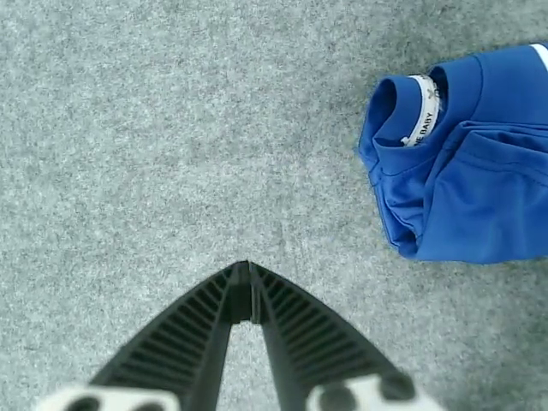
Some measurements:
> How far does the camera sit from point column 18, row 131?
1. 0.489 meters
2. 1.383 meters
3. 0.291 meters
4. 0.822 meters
3
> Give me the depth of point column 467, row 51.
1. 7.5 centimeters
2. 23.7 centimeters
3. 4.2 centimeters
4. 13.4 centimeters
2
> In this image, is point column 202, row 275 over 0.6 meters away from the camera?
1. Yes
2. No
2
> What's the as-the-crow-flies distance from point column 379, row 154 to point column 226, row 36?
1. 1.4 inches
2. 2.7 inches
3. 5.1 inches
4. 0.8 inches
3
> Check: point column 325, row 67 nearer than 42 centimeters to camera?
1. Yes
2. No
1
